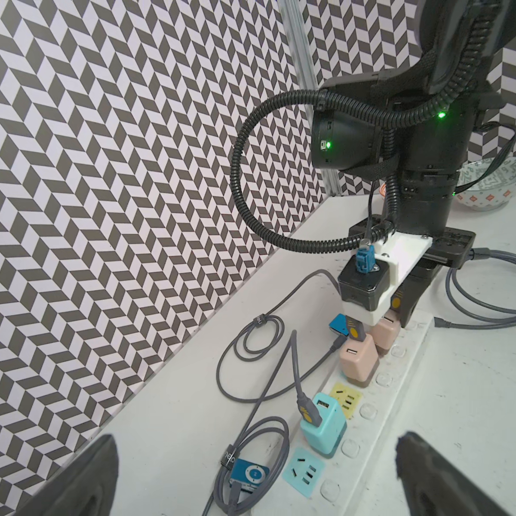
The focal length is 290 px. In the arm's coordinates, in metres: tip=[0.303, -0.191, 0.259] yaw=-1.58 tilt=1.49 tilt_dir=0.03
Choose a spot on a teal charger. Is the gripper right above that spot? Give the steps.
Teal charger: at (325, 426)
Spot straight below the gripper: below the image
Offset right in the image ≈ 0.002 m
Offset up in the image ≈ 0.119 m
Image right, in the arm's axes = (cos(yaw), sin(yaw)) = (cos(-1.58), sin(-1.58)) = (-0.009, -1.000)
Image up, in the arm's axes = (-sin(yaw), cos(yaw)) = (1.000, -0.009)
Move = offset right * image right + offset up * image up = 0.002 * (-0.009, -1.000) + 0.119 * (1.000, -0.009) = (0.119, -0.003) m
Goal = tip + move = (0.303, -0.191) + (0.119, -0.003) = (0.422, -0.194) m
Length of the move = sqrt(0.119^2 + (-0.003)^2) = 0.119 m
Lined up (within 0.02 m)? 0.119 >= 0.02, so no
